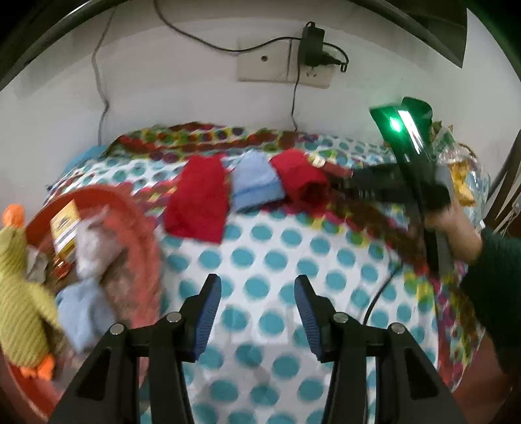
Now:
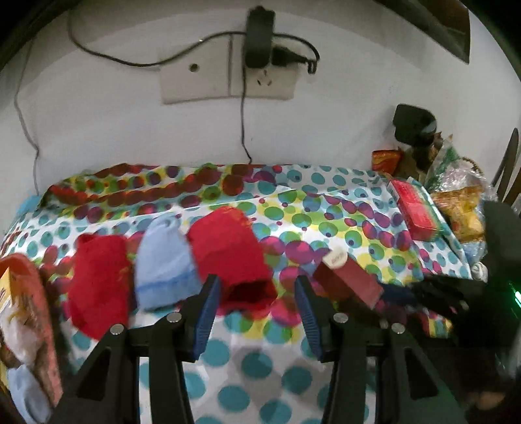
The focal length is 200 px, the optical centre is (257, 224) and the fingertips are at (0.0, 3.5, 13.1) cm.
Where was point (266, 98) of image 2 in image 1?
[311, 85]
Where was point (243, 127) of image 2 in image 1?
[293, 104]
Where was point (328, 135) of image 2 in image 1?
[351, 115]
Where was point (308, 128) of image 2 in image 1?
[338, 109]
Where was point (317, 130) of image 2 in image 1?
[344, 111]
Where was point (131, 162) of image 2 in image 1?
[202, 121]
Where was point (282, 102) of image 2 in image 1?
[321, 89]
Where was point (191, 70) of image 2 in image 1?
[262, 60]
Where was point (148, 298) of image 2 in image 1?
[244, 200]
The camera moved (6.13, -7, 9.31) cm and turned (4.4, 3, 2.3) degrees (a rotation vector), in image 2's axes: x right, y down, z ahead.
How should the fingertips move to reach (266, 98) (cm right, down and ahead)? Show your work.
Match in image 1: (311, 85)
Lens distortion: too large to triangulate
Depth by eye ≈ 22.2 cm
Right of the camera ≈ 1.3 cm
Down from the camera ≈ -16.3 cm
Offset = (right, down, depth) - fingertips = (1.3, -16.3, 22.2) - (0.0, 3.5, 13.1) = (1.3, -19.8, 9.1) cm
Between the fingers? no
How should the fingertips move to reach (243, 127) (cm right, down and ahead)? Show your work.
Match in image 1: (293, 104)
Lens distortion: too large to triangulate
Depth by eye ≈ 25.0 cm
Right of the camera ≈ -1.9 cm
Down from the camera ≈ -13.3 cm
Offset = (right, down, depth) - fingertips = (-1.9, -13.3, 25.0) - (0.0, 3.5, 13.1) = (-1.9, -16.8, 11.9) cm
Between the fingers? no
